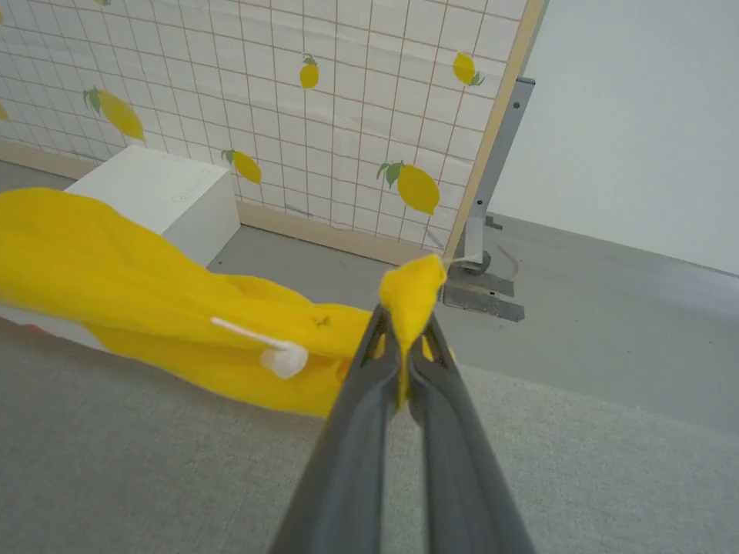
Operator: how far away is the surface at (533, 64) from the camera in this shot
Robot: 64.8 cm
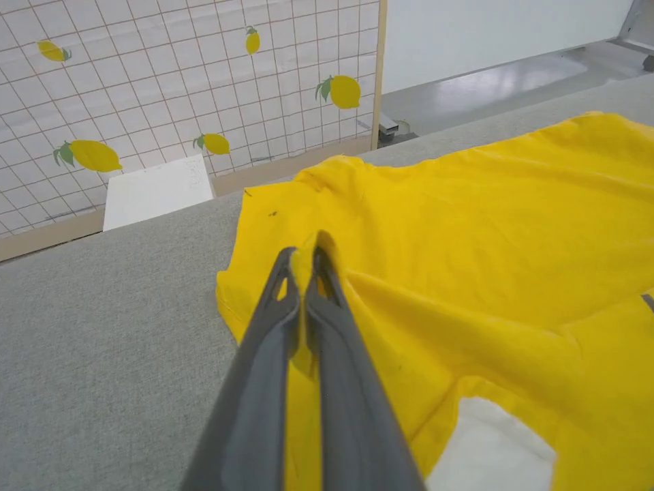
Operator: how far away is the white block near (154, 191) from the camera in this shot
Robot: 67.8 cm
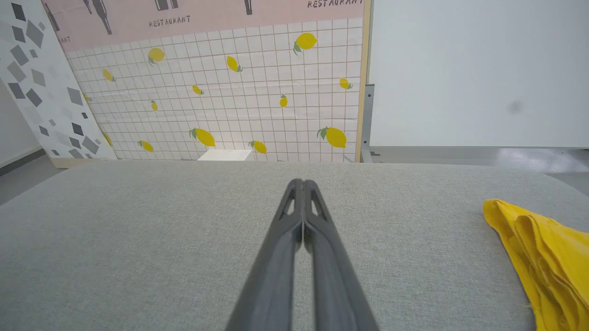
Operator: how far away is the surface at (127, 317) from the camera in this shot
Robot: 20.7 cm
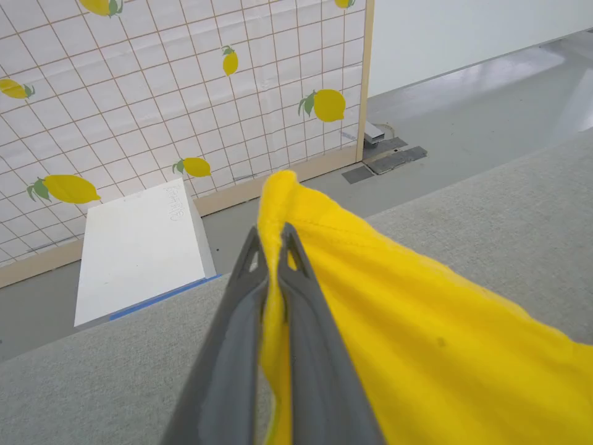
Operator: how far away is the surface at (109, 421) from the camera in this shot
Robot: 17.1 cm
